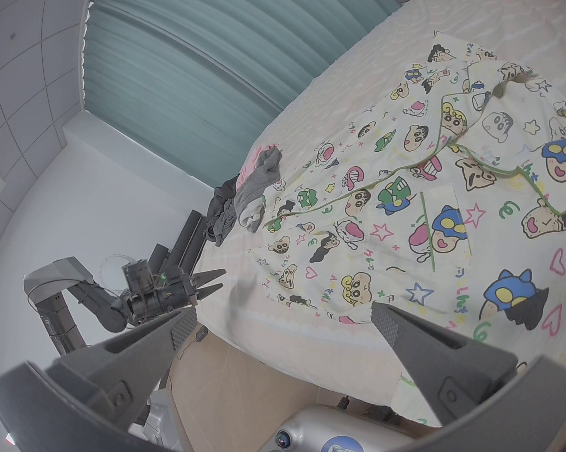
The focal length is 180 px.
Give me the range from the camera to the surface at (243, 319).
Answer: Relative to the camera, the surface at (243, 319) sits at a depth of 37.2 cm.
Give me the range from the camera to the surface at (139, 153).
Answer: Relative to the camera, the surface at (139, 153) sits at a depth of 212.5 cm.
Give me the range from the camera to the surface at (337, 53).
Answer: Relative to the camera, the surface at (337, 53) sits at a depth of 103.2 cm.
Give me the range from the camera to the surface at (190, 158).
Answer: Relative to the camera, the surface at (190, 158) sits at a depth of 227.5 cm.
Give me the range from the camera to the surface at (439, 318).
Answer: Relative to the camera, the surface at (439, 318) sits at a depth of 11.9 cm.
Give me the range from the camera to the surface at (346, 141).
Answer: Relative to the camera, the surface at (346, 141) sits at a depth of 36.7 cm.
